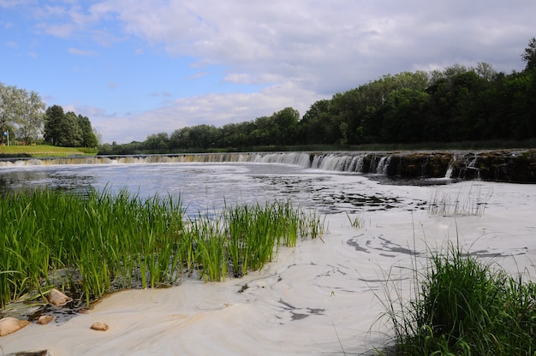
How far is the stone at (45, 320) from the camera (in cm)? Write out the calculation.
Opposite edges: (37, 319), (53, 319)
Physical size ≈ 14.9 cm
Size in the image = 53 - 37 = 16 px
Focal length ≈ 390 px
Distance = focal length × physical size / size in the image = 390 × 14.9 / 16 = 363.2 cm
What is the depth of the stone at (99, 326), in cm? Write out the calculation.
Opposite edges: (90, 325), (108, 327)
Physical size ≈ 15.9 cm
Size in the image = √((108 - 90)² + (327 - 325)²) = 18 px
Distance = focal length × physical size / size in the image = 390 × 15.9 / 18 = 344.5 cm
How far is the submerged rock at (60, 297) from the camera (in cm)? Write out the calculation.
Opposite edges: (50, 289), (69, 302)
Physical size ≈ 24.5 cm
Size in the image = √((69 - 50)² + (302 - 289)²) = 23 px
Distance = focal length × physical size / size in the image = 390 × 24.5 / 23 = 415.4 cm
